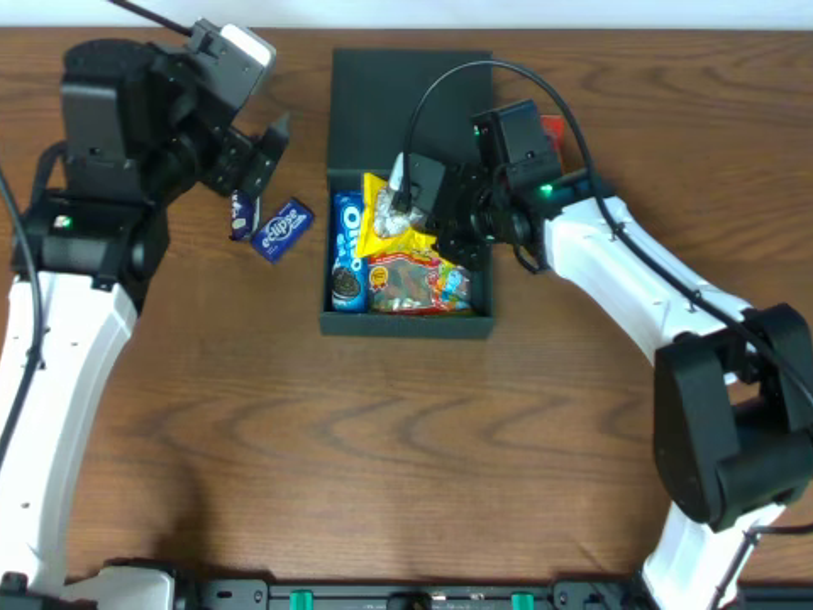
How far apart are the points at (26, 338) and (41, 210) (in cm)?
8.7
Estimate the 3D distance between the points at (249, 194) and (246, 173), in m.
0.020
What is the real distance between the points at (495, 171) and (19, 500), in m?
0.482
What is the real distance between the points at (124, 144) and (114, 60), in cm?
5.4
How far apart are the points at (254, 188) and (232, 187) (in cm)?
2.5
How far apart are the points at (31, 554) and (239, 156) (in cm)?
33.7
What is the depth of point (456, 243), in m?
0.794
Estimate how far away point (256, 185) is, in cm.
65.6
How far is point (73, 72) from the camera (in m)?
0.480
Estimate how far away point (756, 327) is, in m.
0.490
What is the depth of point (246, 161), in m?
0.619
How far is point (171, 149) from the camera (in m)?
0.578
